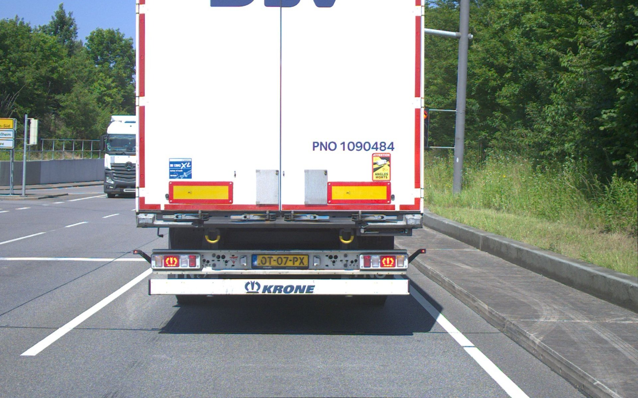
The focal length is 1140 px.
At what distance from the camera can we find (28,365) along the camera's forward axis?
8.84m

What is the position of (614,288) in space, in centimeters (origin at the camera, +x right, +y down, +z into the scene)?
(331, 104, 1267)

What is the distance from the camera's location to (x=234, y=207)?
1005 centimetres

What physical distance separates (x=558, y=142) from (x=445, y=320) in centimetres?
1869

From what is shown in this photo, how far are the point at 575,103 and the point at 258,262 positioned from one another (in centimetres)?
1560

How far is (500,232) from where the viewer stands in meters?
21.8

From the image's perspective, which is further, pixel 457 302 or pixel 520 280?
pixel 520 280

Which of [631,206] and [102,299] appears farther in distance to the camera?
[631,206]

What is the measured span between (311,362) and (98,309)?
12.5 feet

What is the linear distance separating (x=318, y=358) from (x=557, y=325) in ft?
8.42

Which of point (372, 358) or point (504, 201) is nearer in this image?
point (372, 358)

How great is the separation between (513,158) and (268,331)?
23029mm

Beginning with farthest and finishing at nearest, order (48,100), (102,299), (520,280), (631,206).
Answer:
(48,100)
(631,206)
(520,280)
(102,299)

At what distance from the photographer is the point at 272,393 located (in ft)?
26.0

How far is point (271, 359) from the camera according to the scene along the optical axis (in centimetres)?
936

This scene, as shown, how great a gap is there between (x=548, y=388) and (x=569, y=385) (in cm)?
17

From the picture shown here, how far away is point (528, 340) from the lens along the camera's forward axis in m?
10.1

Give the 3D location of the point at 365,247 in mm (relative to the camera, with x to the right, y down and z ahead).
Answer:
(529, 573, 12431)

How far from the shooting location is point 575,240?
19096 millimetres

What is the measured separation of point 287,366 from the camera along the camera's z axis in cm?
906

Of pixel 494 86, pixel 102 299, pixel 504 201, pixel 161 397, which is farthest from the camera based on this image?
pixel 494 86

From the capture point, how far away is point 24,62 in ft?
242

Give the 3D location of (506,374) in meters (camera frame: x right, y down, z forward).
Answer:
(1.45, 1.37, 8.73)
